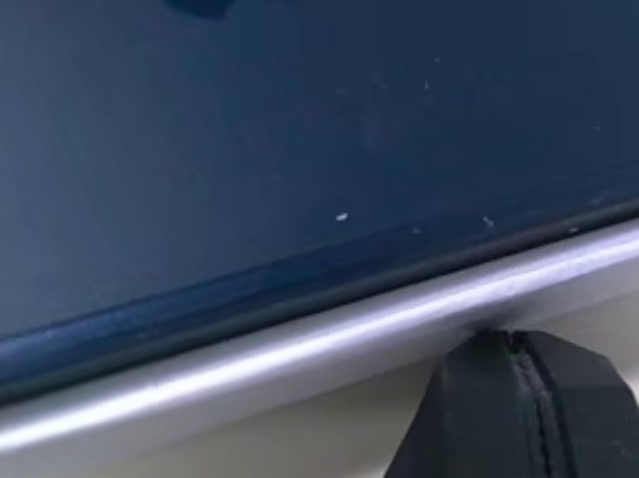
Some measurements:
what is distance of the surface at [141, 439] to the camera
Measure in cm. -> about 8.3 centimeters
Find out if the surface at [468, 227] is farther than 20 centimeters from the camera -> nope
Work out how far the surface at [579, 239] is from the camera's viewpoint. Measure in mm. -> about 87 millimeters
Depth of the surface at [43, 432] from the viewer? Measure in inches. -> about 3.1 inches
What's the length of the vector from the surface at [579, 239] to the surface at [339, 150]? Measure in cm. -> about 2.6 centimeters
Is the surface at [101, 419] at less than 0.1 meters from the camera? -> yep
